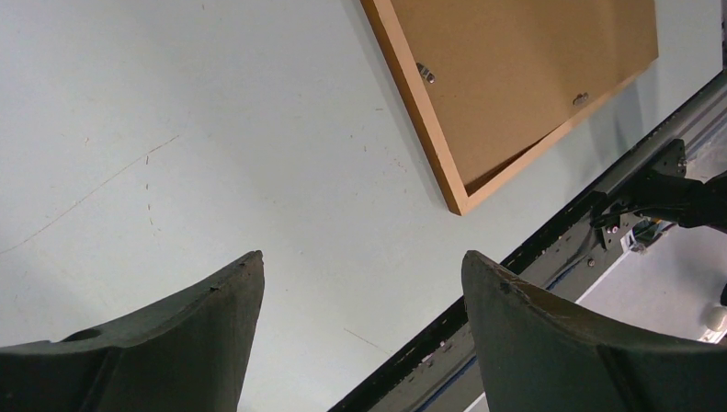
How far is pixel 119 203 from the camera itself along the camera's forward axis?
0.286 meters

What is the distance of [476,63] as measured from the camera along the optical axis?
385 mm

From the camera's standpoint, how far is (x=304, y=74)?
0.323 meters

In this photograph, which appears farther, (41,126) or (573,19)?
(573,19)

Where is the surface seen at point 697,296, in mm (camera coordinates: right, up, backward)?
(648, -176, -755)

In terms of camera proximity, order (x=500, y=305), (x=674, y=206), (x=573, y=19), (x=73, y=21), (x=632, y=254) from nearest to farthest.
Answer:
(x=500, y=305), (x=73, y=21), (x=573, y=19), (x=674, y=206), (x=632, y=254)

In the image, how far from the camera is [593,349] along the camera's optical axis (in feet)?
0.205

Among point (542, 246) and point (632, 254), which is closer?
point (542, 246)

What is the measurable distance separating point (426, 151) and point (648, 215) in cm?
38.3

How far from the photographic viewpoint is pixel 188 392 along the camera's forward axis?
0.086 m

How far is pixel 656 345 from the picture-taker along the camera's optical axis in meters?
0.059

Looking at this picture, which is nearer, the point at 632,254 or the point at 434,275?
the point at 434,275

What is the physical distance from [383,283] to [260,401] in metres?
0.164

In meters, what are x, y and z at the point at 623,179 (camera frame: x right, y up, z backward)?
(0.365, 0.037, -0.550)

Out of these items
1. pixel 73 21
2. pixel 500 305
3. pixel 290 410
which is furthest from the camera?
pixel 290 410

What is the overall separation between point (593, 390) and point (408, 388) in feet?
1.441

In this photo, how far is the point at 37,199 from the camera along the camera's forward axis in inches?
10.36

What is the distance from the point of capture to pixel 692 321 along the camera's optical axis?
2.532 feet

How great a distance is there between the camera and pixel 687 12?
0.529 meters

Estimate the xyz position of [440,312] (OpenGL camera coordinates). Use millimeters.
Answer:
(90, -123, -458)

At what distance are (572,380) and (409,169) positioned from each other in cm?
32.8

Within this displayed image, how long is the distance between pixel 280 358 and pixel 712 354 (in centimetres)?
37.7
